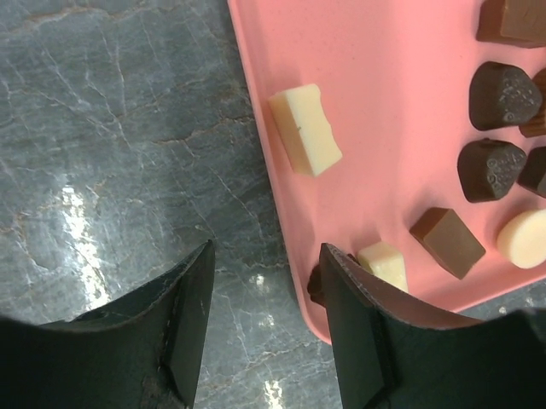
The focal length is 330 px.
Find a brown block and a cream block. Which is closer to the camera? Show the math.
Brown block: pixel (448, 241), depth ≈ 16.4 cm
Cream block: pixel (306, 129), depth ≈ 13.2 cm
Depths: 13.2 < 16.4
Closer: cream block
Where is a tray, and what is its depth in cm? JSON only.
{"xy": [392, 77], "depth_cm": 15.7}
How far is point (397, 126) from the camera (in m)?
0.163
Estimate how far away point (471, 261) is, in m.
0.170
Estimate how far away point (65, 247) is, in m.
0.139
